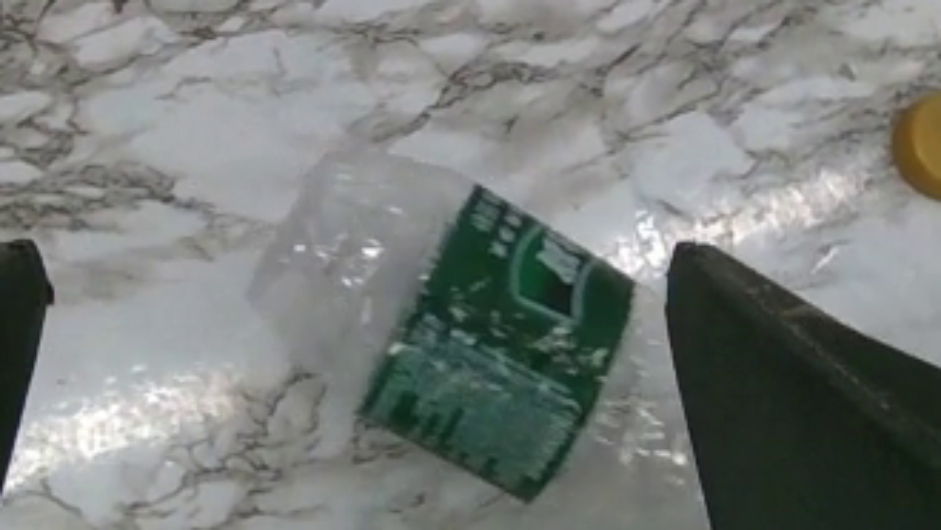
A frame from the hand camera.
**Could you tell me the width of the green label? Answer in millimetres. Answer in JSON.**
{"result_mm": 52}

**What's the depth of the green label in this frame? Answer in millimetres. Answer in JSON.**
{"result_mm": 285}

